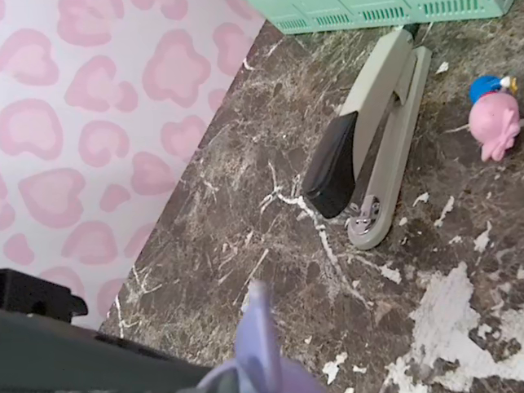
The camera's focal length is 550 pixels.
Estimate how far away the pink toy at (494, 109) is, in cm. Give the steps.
Real span ≈ 5.1 cm
Edge pixels: (494, 74), (494, 161)
Span in pixels = 161 - 74 = 87 px
Distance from the camera = focal length × real span / span in pixels = 550 × 5.1 / 87 = 32.2 cm
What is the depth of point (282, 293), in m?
0.434
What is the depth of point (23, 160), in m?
0.646
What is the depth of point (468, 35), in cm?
39.4
